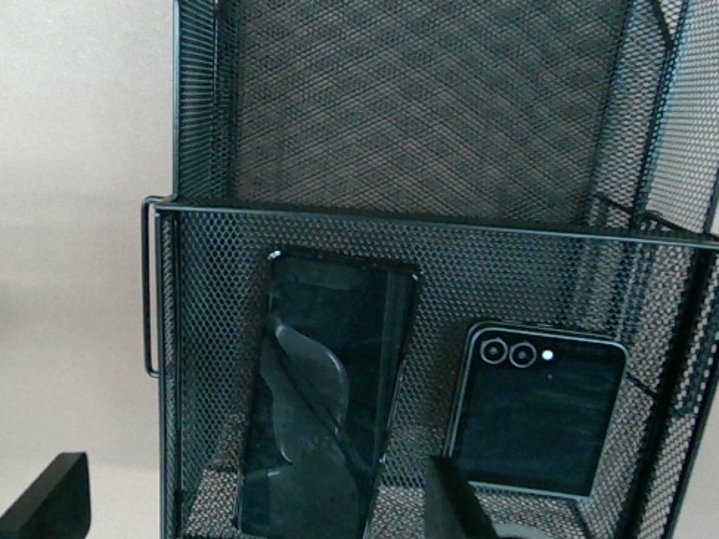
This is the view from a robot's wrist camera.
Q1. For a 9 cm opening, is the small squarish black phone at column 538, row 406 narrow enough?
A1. yes

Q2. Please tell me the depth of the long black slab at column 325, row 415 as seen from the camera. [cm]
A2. Maybe 27.8 cm.

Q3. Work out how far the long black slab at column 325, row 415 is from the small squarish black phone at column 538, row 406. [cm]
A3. I'd say 9.9 cm.

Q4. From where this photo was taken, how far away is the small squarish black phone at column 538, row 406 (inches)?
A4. It's 10.3 in away.

